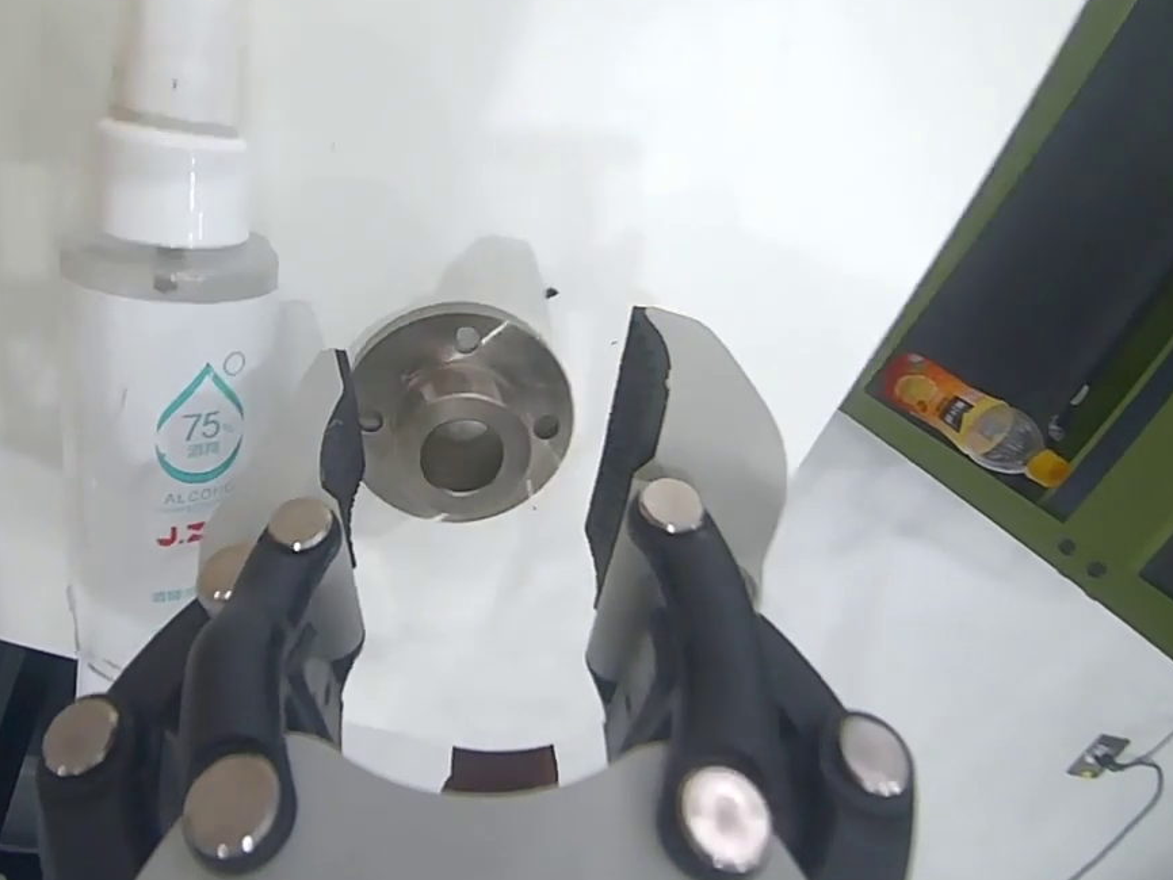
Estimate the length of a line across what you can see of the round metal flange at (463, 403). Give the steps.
Physical size ~ 5.2 cm
Endpoints: (452, 303), (477, 518)
Size in pixels = sqrt((477 - 452)**2 + (518 - 303)**2) = 216 px
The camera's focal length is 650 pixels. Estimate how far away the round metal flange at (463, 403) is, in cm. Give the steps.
Depth = focal length * physical size / size in pixels = 650 * 5.2 / 216 = 15.6 cm
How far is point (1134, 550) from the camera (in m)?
0.41
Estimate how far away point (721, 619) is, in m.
0.07
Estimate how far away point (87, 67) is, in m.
0.13
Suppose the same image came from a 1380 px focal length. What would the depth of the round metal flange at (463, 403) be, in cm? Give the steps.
Depth = focal length * physical size / size in pixels = 1380 * 5.2 / 216 = 33.2 cm
